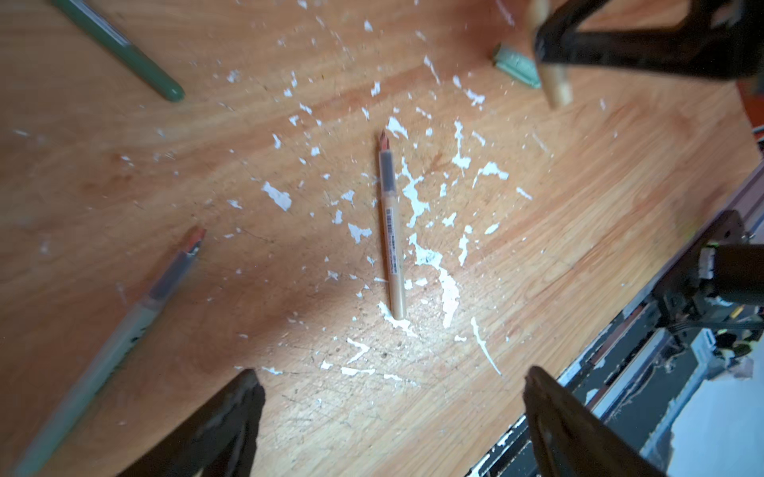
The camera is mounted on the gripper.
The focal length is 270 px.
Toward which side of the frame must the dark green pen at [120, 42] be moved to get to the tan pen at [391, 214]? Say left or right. right
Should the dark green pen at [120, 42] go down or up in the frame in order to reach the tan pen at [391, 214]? down
